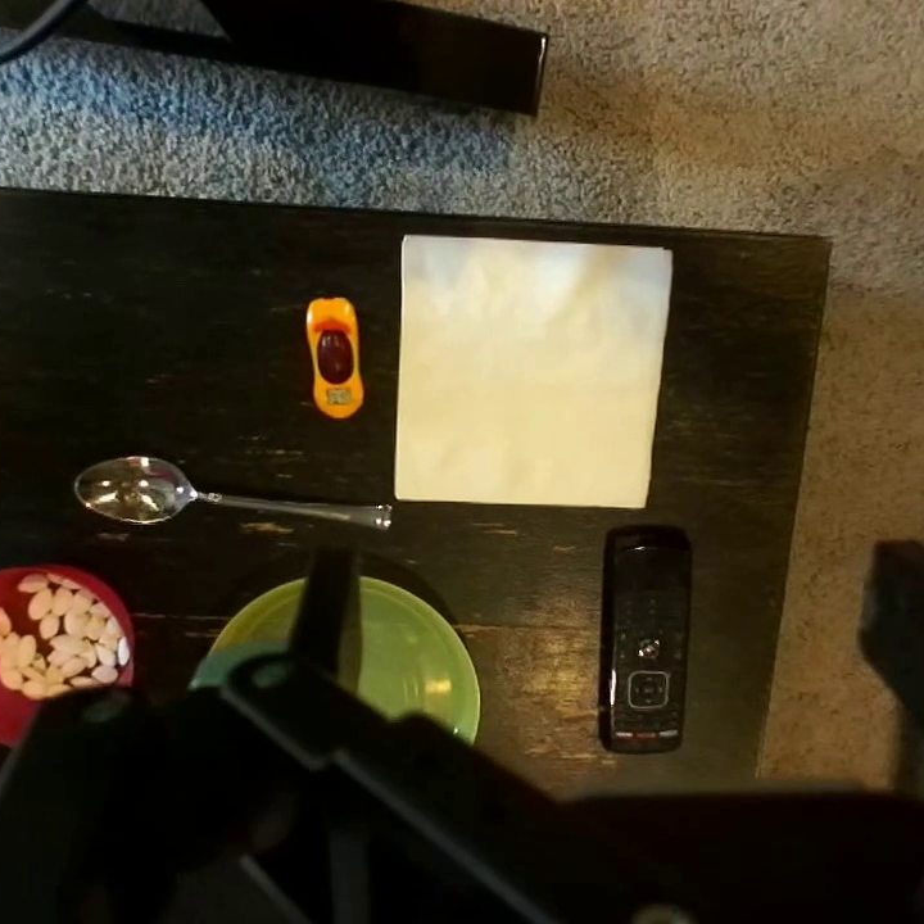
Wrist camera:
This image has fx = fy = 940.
- the green plate seen at x=422, y=655 depth: 630 mm.
- straight-line distance the dark bench seen at x=123, y=334 to the paper napkin seen at x=534, y=371: 256 mm.
- point-to-point distance the orange toy car seen at x=335, y=358–the green plate seen at x=422, y=655: 206 mm.
